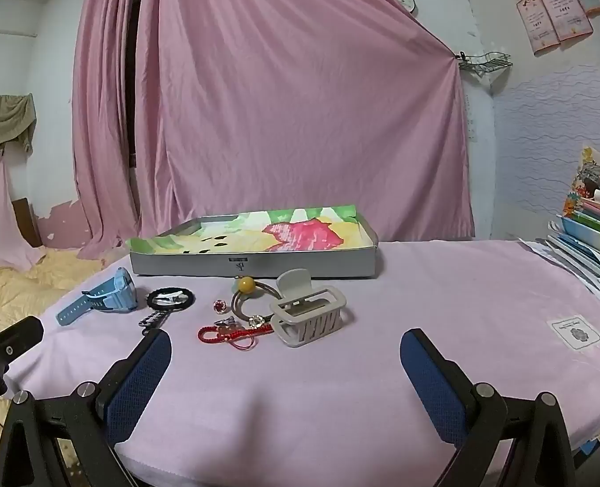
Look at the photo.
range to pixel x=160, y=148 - 1071 millimetres.
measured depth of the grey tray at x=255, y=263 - 314 millimetres.
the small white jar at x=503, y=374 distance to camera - Not visible.
